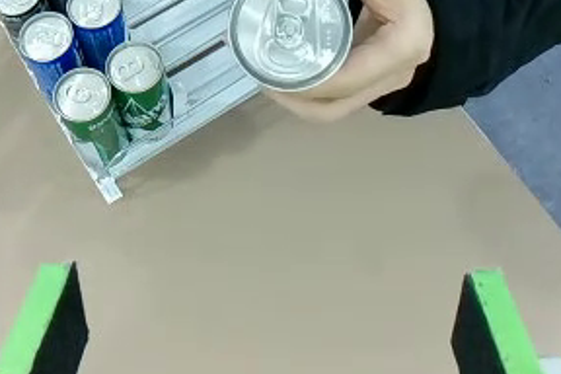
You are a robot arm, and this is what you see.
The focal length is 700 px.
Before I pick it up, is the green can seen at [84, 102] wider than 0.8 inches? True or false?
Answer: True.
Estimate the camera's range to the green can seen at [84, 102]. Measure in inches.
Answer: 23.5
